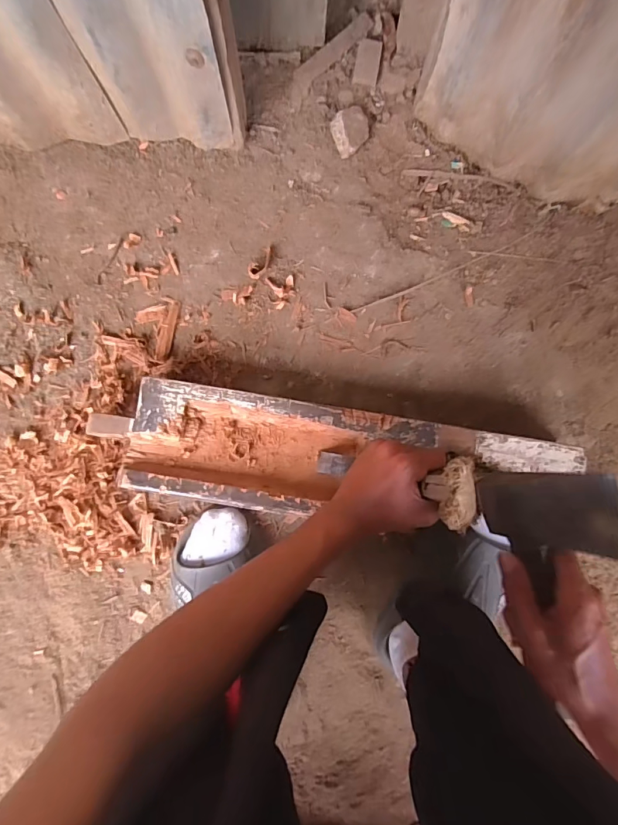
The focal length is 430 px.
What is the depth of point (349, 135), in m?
0.559
